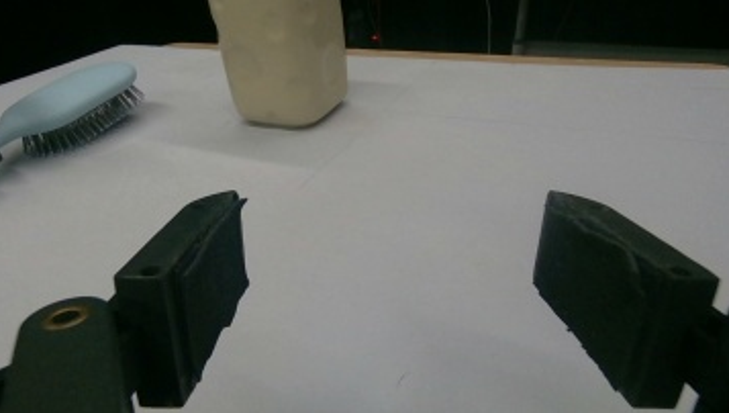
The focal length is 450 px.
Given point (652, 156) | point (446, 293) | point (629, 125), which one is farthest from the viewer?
point (629, 125)

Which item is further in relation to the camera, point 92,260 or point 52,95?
point 52,95

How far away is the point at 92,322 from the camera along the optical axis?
0.061 metres

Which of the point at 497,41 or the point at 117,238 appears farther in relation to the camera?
the point at 497,41

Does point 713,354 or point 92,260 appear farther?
point 92,260

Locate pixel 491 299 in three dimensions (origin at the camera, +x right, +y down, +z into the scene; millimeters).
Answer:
(54, 40, 190)

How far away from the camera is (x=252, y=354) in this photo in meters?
0.173

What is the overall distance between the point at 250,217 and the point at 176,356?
0.620 feet

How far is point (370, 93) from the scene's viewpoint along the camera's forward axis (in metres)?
0.414

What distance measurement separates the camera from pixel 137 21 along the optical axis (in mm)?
1346

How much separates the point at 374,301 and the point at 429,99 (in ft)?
0.799

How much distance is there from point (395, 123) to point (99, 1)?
126.7 centimetres

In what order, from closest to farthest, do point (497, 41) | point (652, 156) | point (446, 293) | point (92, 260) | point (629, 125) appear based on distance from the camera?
point (446, 293) → point (92, 260) → point (652, 156) → point (629, 125) → point (497, 41)

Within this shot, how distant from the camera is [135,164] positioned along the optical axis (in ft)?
1.066

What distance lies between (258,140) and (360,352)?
8.58 inches

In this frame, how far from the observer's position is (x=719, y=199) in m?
0.237

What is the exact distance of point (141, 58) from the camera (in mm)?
594

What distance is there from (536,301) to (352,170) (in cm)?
14.7

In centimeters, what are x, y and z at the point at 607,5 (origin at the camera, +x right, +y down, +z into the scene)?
(81.3, -67.4, 149.6)

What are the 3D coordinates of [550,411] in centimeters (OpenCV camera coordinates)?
(6.1, 6.8, 14.7)

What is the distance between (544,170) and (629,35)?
1574 millimetres

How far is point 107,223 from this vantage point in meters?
0.259

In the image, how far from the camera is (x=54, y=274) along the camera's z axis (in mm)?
222
